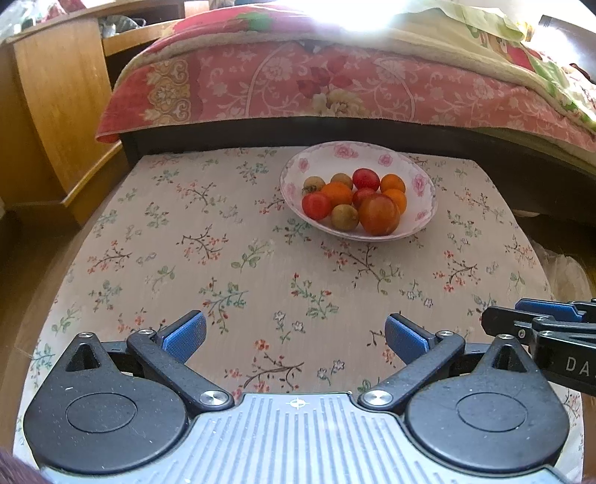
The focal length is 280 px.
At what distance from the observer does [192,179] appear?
360 millimetres

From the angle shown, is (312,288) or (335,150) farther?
(335,150)

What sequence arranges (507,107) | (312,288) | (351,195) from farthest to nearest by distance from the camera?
(507,107), (351,195), (312,288)

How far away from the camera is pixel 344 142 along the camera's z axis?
356 mm

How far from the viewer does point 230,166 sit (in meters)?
0.38

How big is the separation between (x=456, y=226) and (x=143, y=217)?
38.8cm

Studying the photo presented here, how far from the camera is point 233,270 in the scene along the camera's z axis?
0.870ft

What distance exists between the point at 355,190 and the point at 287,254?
0.12 meters

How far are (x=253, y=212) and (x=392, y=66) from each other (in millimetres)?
291

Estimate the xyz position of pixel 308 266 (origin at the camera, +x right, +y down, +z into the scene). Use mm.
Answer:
(10, 14, 268)

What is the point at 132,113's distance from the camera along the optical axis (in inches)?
13.49

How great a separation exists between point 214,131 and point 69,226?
622mm

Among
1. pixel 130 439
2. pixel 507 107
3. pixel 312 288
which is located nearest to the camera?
pixel 130 439

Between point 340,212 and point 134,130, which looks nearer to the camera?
point 340,212

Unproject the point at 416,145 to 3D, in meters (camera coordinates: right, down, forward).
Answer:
(0.189, -0.170, 0.393)

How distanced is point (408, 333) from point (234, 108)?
384 mm

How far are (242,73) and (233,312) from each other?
0.33 m

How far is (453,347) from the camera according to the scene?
3.22 inches

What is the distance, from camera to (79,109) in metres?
0.54

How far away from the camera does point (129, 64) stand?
33.1 cm

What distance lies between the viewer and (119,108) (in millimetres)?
334

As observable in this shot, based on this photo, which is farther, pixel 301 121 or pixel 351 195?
pixel 301 121

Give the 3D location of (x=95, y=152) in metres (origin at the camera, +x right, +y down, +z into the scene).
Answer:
(-0.627, -0.310, 0.659)
